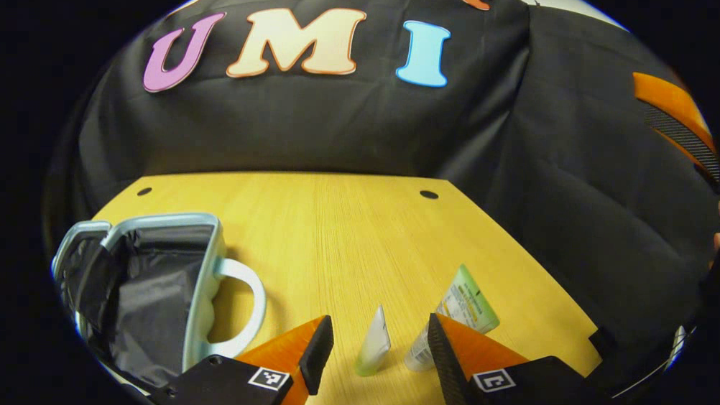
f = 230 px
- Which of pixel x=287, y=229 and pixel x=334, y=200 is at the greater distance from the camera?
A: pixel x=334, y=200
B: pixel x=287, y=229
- A
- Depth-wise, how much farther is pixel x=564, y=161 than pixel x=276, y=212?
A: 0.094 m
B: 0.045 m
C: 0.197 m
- A
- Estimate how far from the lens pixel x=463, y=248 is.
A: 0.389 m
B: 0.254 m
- A
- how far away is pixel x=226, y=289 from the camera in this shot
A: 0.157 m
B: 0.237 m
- B
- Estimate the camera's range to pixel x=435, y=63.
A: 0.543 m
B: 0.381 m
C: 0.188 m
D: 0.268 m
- A
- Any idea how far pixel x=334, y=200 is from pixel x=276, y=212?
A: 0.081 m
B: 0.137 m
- B
